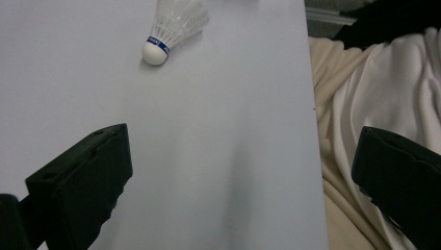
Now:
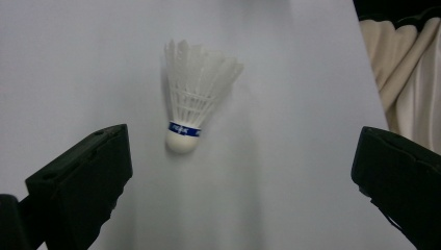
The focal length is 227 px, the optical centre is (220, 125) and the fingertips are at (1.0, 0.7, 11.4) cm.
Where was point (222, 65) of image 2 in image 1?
[199, 8]
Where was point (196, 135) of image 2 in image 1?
[164, 50]
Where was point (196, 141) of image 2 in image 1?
[164, 56]
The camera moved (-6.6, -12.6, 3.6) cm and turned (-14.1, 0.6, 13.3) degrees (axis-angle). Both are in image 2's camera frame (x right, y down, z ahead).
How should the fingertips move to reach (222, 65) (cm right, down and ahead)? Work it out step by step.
Same point in image 1: (199, 8)
Lens distortion: small
Without the rotation = (199, 8) rotated by (14.1, -0.6, -13.3) degrees = (154, -64)
Parallax in y = -64 - 65 = -129 px
Pixels from centre = -64 - 125 = -189 px
Depth = (focal length * move down - pixels from centre * move ahead) / parallax = (227 * (-12.6) - (-189) * 3.6) / (-129) = (-2860.2 - (-680.4)) / (-129) = -2179.8 / (-129) = 16.9 cm
Right of the camera = (x - centre x) * depth / focal length = (222 - 220) * 16.9 / 227 = 0.1 cm
Down from the camera = (y - centre y) * depth / focal length = (65 - 125) * 16.9 / 227 = -4.5 cm
Offset = (right, down, depth) - fingertips = (0.1, -4.5, 16.9) - (1.0, 0.7, 11.4) = (-0.9, -5.2, 5.5) cm
Is that point where the fingertips would close? no
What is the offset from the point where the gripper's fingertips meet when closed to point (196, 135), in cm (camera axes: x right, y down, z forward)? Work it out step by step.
Same point in image 1: (164, 50)
Lens distortion: small
Without the rotation = (164, 50) rotated by (14.1, -0.6, -13.3) degrees = (130, -1)
Parallax in y = -1 - 135 = -136 px
Pixels from centre = -1 - 125 = -126 px
Depth = (focal length * move down - pixels from centre * move ahead) / parallax = (227 * (-12.6) - (-126) * 3.6) / (-136) = (-2860.2 - (-453.6)) / (-136) = -2406.6 / (-136) = 17.7 cm
Right of the camera = (x - centre x) * depth / focal length = (196 - 220) * 17.7 / 227 = -1.9 cm
Down from the camera = (y - centre y) * depth / focal length = (135 - 125) * 17.7 / 227 = 0.8 cm
Offset = (right, down, depth) - fingertips = (-1.9, 0.8, 17.7) - (1.0, 0.7, 11.4) = (-2.9, 0.1, 6.3) cm
Is that point where the fingertips would close? no
